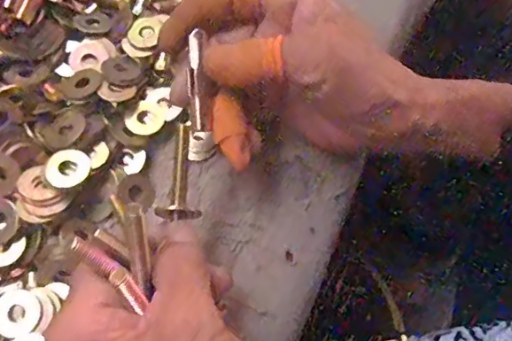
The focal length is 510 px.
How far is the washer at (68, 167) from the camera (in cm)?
24.6
